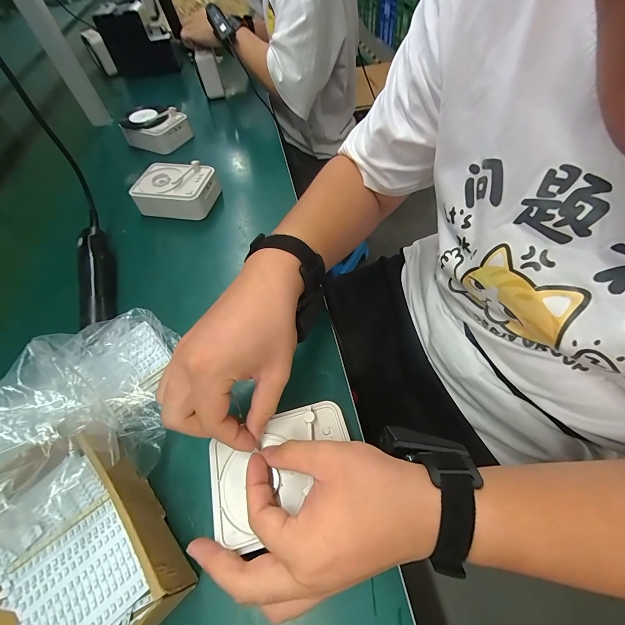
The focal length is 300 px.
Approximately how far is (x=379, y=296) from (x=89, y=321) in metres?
0.41

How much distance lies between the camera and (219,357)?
8.27 inches

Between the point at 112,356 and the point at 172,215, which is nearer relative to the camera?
the point at 112,356

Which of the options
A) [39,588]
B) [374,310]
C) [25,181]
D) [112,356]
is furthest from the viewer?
[25,181]

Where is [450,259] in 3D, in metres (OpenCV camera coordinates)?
(0.141, -0.055, 0.304)

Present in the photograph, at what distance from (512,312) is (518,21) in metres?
0.20

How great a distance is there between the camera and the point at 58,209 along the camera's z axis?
34.36 inches

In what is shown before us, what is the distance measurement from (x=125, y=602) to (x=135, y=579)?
0.01 metres

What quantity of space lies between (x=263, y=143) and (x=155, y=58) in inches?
19.97

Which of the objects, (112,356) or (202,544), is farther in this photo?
(112,356)

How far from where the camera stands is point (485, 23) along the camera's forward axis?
0.20m

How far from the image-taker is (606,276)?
206mm

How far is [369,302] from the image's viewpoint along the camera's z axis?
1.645 ft

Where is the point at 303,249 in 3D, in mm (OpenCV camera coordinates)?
(-9, -59, 277)

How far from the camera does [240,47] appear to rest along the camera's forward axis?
24.17 inches

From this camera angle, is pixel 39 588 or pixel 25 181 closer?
pixel 39 588

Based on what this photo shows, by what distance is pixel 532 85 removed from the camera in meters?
0.20

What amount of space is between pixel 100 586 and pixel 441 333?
0.41 metres

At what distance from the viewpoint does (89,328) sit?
35.3cm

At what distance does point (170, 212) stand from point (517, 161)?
49.3 cm

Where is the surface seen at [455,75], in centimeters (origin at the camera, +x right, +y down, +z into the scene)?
(10.8, -17.9, 22.5)

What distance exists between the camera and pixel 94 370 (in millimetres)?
333

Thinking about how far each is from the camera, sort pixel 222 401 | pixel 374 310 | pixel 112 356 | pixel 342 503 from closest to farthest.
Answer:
pixel 342 503
pixel 222 401
pixel 112 356
pixel 374 310
